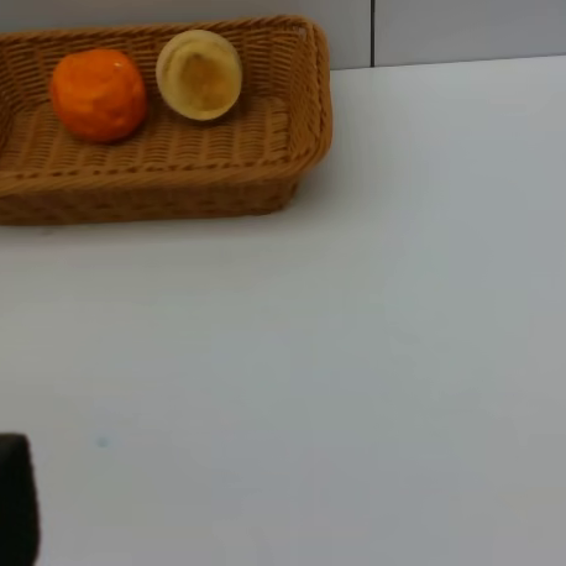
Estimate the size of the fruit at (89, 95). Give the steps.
Physical span ≈ 7.0 cm
Opposite edges: (51, 95), (146, 95)
Span in pixels = 146 - 51 = 95 px
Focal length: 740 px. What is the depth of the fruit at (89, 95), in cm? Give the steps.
Distance = focal length * physical span / span in pixels = 740 * 7.0 / 95 = 54.5 cm
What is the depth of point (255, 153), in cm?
57.4
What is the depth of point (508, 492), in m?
0.377
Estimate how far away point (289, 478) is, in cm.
39.0
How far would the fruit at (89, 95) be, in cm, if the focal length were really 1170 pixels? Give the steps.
Distance = focal length * physical span / span in pixels = 1170 * 7.0 / 95 = 86.2 cm
